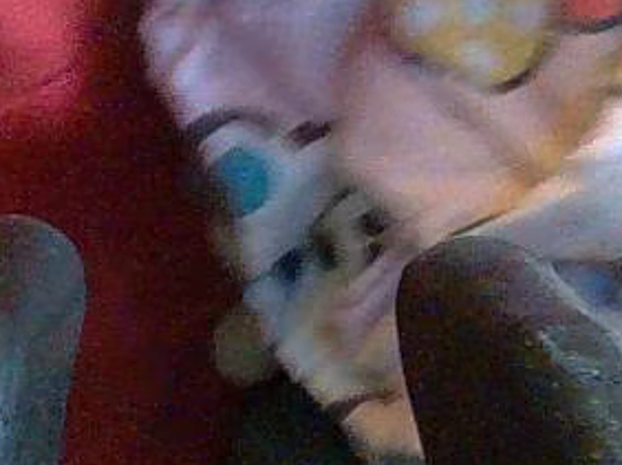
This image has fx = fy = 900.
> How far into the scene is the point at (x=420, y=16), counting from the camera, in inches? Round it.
14 inches
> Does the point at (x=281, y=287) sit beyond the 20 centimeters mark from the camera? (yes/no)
yes
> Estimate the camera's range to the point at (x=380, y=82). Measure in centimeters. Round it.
34 centimeters
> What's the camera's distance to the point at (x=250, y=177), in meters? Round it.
0.35 meters
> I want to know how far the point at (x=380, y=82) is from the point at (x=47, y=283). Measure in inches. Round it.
11 inches
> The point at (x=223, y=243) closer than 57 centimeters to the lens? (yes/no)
yes
